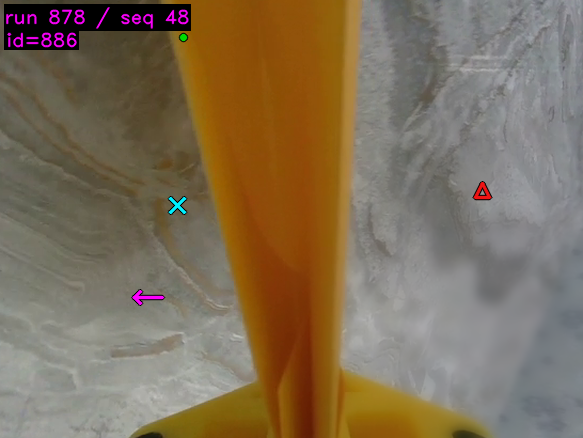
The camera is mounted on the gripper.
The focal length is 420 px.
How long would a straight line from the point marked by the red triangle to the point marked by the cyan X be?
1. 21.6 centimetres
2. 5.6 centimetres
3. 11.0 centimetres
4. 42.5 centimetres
1.
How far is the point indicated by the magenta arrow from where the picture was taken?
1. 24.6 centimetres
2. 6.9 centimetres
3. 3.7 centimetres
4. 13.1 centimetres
4.
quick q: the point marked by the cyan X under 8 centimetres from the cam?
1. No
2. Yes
1.
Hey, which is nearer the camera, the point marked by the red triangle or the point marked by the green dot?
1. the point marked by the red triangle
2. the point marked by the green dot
2.
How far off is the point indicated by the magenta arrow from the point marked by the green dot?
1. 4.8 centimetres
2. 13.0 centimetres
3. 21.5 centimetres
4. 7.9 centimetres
4.
